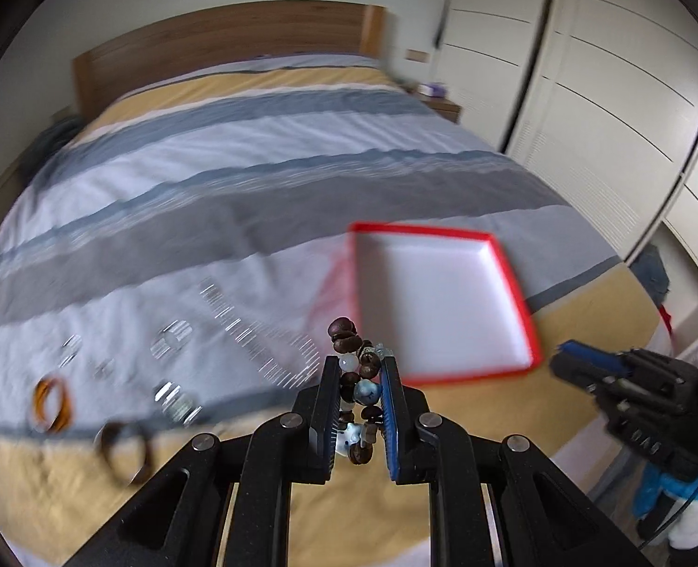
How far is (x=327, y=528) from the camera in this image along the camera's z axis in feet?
0.56

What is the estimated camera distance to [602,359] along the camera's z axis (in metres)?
0.14

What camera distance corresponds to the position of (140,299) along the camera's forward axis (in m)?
0.29

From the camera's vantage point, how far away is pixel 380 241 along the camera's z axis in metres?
0.38

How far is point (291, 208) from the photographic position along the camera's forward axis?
1.400ft

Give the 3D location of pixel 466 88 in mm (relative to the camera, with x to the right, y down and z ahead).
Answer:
(734, -1256, 1424)

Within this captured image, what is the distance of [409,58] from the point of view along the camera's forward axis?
4.917 ft

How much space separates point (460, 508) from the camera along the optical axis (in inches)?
1.58

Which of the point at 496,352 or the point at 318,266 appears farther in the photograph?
the point at 318,266

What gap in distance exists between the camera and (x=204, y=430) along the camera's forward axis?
215mm

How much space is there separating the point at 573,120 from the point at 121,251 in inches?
65.43

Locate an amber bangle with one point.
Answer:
(53, 405)

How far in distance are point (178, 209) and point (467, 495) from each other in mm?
506

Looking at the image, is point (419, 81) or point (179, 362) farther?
point (419, 81)

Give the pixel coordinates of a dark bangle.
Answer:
[125,451]

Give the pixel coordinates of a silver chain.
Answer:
[261, 342]

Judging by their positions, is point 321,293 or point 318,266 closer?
point 321,293

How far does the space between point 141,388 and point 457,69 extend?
214.0cm

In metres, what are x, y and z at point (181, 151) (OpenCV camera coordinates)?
(-0.412, -0.323, 0.563)

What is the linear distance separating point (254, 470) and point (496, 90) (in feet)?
6.12
